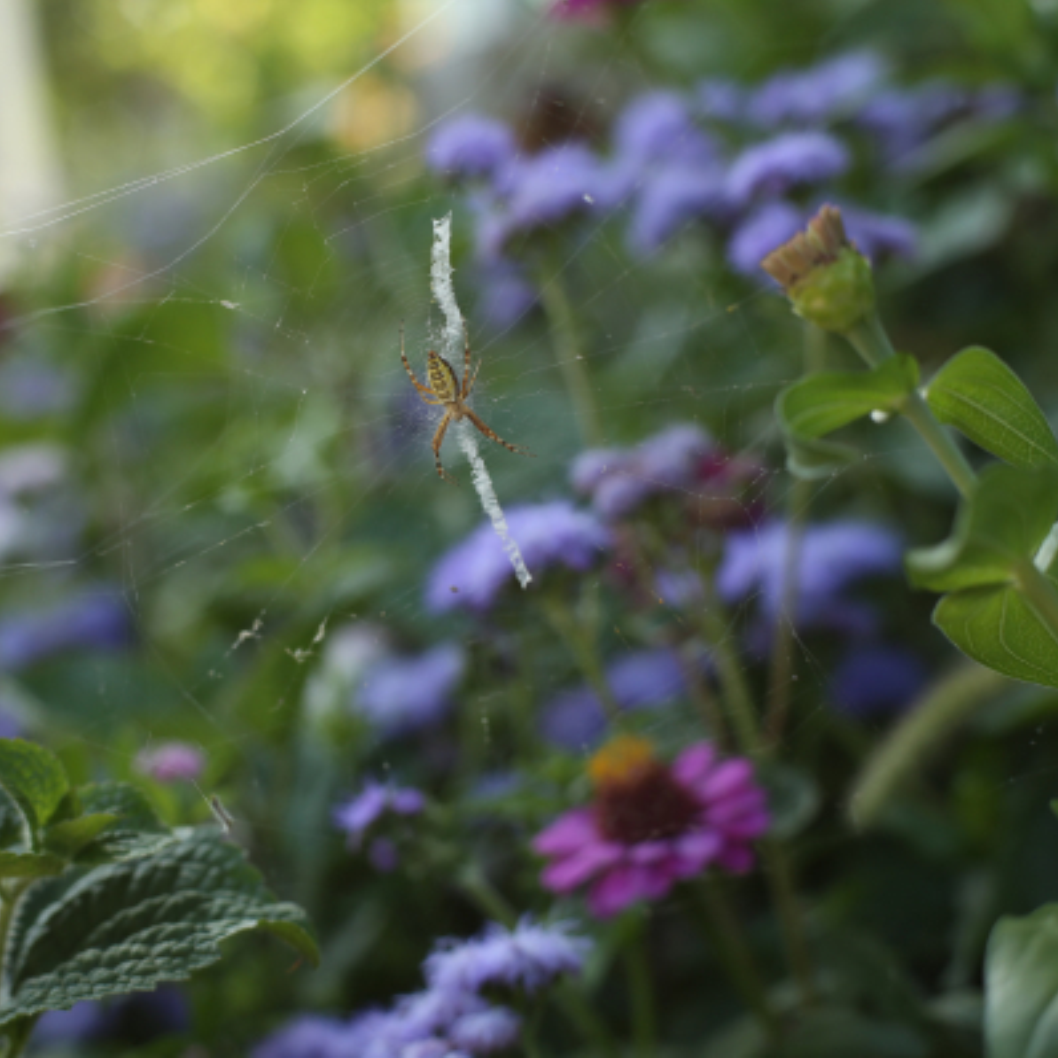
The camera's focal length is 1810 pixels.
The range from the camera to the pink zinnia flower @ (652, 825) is 38.4 cm.
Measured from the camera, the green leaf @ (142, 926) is 33.4 cm away.
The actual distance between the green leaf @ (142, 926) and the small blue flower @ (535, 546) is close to 12.4 cm.
